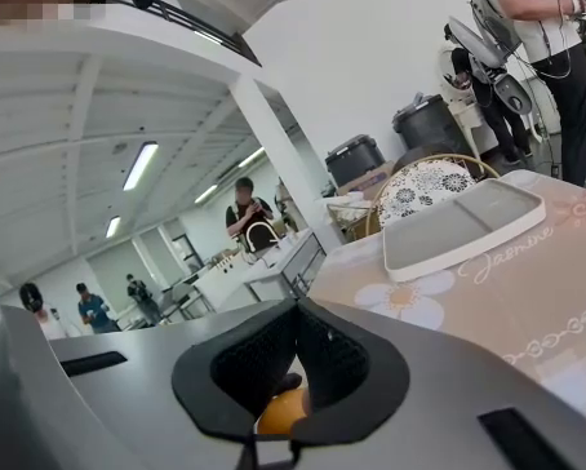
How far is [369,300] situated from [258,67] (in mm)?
3043

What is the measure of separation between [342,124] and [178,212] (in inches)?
197.28

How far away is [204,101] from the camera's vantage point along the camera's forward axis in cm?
209.4

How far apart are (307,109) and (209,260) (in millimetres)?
4970

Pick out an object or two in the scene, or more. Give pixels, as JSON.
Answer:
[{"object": "food", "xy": [280, 408]}]

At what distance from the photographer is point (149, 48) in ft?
2.63

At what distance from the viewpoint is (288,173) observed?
1.96 meters

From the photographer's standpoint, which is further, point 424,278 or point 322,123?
point 322,123

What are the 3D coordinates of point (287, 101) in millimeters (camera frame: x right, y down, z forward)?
(-87, -1927, 2416)

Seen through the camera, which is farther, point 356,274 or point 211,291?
point 211,291

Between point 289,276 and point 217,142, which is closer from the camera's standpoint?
point 289,276

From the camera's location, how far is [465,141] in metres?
1.34

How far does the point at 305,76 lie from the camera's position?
7.085ft

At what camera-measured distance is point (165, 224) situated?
4798 mm

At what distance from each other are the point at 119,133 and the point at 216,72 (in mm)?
1390

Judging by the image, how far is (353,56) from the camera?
71.53 inches

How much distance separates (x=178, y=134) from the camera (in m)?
2.40

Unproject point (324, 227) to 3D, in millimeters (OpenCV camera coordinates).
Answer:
(332, -71, 2028)
